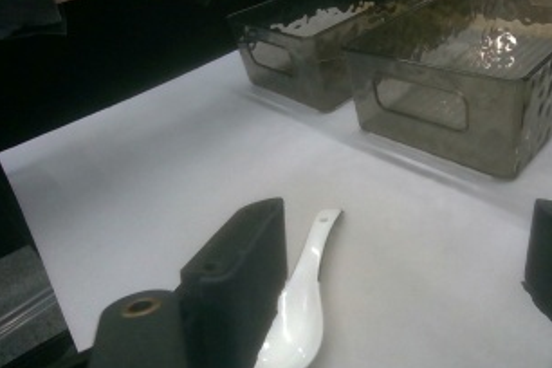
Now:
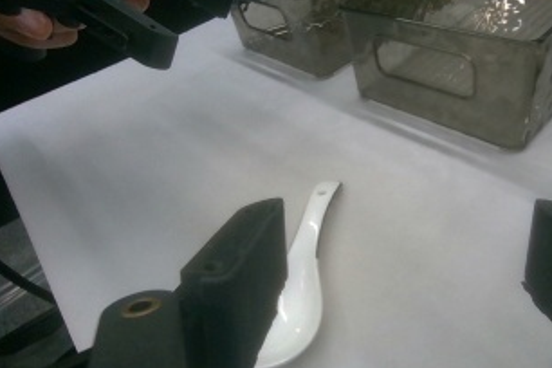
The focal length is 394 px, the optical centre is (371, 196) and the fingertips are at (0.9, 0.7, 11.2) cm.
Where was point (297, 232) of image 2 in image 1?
[299, 257]
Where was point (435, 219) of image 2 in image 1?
[432, 244]
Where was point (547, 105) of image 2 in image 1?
[536, 137]
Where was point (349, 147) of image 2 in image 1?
[349, 176]
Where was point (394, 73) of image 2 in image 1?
[392, 107]
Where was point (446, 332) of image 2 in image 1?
[443, 351]
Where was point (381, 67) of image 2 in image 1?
[380, 102]
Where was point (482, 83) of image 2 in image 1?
[474, 118]
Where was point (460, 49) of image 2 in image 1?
[454, 86]
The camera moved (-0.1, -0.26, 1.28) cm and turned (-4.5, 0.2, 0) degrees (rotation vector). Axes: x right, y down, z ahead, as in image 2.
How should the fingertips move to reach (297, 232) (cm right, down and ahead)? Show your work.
Same point in image 1: (299, 257)
Lens distortion: small
Without the rotation = (299, 257) rotated by (4.5, -0.2, 0) degrees = (298, 226)
Disparity in y = 226 − 232 = -6 px, too small to triangulate
Depth by eye ≈ 23.7 cm
Right of the camera = (x − centre x) × depth / focal length = (297 − 371) × 23.7 / 394 = -4.5 cm
Down from the camera = (y − centre y) × depth / focal length = (232 − 196) × 23.7 / 394 = 2.2 cm
Offset = (right, down, depth) − fingertips = (-4.5, 2.2, 23.7) − (0.9, 0.7, 11.2) = (-5.4, 1.5, 12.5) cm
Would the fingertips close on that exact spot? no
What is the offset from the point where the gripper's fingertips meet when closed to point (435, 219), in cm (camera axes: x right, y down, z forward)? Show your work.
Same point in image 1: (432, 244)
Lens distortion: small
Without the rotation = (432, 244) rotated by (4.5, -0.2, 0) degrees = (430, 213)
Disparity in y = 213 − 219 = -6 px, too small to triangulate
Depth by eye ≈ 23.6 cm
Right of the camera = (x − centre x) × depth / focal length = (435 − 371) × 23.6 / 394 = 3.8 cm
Down from the camera = (y − centre y) × depth / focal length = (219 − 196) × 23.6 / 394 = 1.4 cm
Offset = (right, down, depth) − fingertips = (3.8, 1.4, 23.6) − (0.9, 0.7, 11.2) = (2.9, 0.7, 12.4) cm
Would the fingertips close on that exact spot? no
